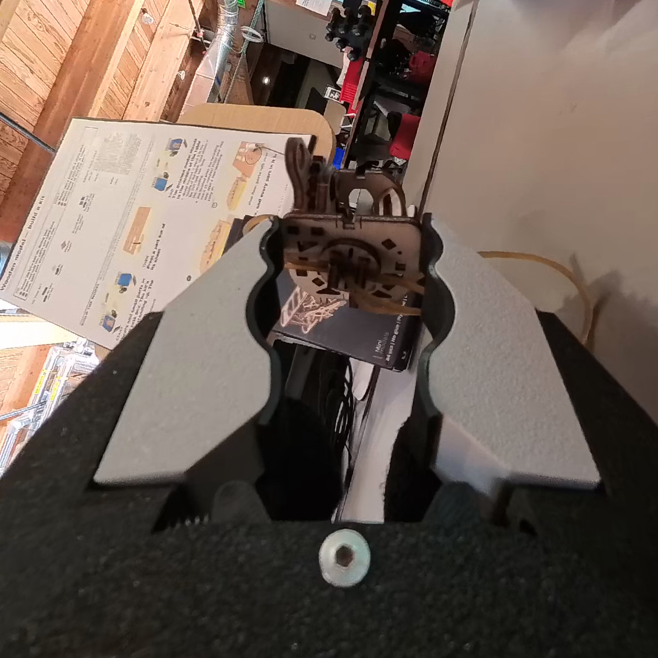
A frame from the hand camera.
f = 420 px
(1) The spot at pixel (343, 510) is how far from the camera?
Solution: Approximately 41.5 centimeters
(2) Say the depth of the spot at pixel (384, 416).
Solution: Approximately 36.4 centimeters
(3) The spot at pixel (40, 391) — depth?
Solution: Approximately 480.2 centimeters
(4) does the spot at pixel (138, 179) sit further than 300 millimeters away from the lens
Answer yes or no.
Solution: Yes
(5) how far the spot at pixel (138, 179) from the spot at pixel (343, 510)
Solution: Approximately 45.3 centimeters
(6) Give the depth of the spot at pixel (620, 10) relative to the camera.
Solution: Approximately 15.4 centimeters
